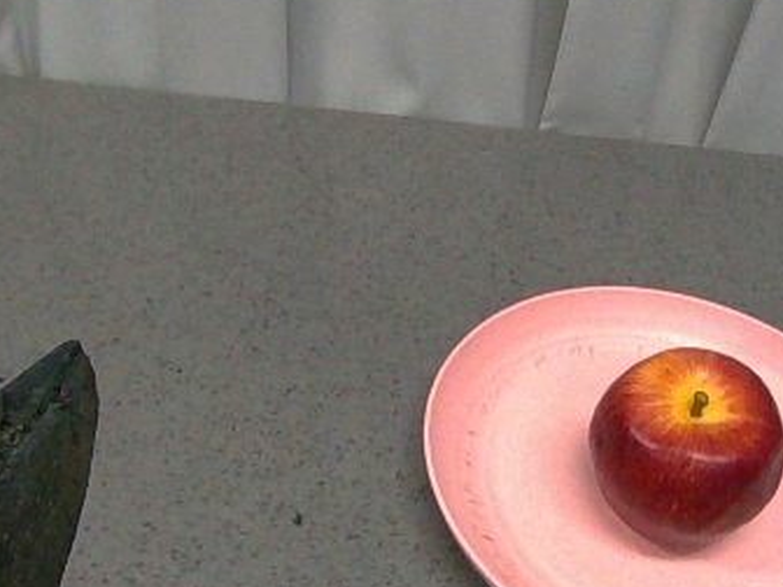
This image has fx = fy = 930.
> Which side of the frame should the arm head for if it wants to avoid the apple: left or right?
Left
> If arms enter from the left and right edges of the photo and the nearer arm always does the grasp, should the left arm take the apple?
No
